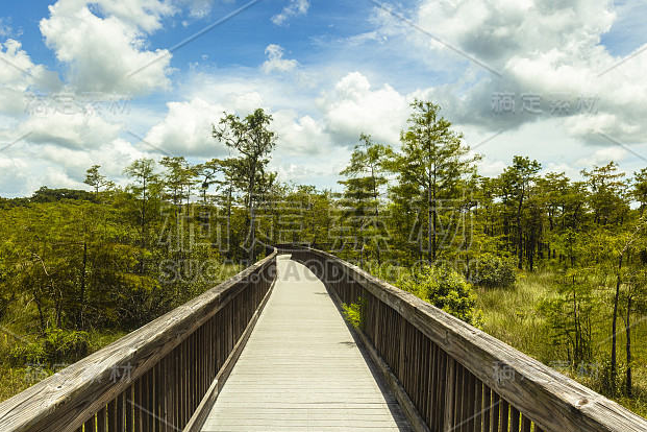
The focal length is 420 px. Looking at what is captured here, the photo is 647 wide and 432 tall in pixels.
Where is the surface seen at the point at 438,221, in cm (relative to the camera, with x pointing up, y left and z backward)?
(-24, -444, -1648)

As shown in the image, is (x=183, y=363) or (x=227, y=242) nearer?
(x=183, y=363)

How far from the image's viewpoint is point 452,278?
6.59 meters

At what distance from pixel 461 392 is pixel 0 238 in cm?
1223

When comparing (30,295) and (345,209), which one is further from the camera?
(345,209)

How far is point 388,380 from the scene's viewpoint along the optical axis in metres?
4.85

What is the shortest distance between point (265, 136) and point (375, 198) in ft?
56.1

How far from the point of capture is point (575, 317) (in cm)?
869

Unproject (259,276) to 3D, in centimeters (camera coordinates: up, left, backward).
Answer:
(-139, 147, -968)

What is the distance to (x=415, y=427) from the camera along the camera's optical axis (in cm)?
363

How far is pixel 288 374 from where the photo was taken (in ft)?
17.6

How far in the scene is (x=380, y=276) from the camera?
13331 millimetres

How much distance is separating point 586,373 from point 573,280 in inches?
76.7

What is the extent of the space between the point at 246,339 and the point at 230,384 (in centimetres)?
208

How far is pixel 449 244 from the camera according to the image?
1656 cm

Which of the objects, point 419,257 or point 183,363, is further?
point 419,257

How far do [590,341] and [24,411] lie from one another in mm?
10153

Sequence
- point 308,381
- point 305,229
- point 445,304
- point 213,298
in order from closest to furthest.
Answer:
point 213,298 → point 308,381 → point 445,304 → point 305,229

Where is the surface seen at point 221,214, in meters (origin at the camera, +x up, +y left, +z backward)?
(0.11, 9.33, -38.36)

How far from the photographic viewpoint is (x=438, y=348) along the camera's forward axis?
3.32 meters

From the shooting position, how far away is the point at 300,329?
8.07 meters

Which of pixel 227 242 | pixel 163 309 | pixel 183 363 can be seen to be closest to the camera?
pixel 183 363

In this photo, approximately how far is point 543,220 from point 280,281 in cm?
3730
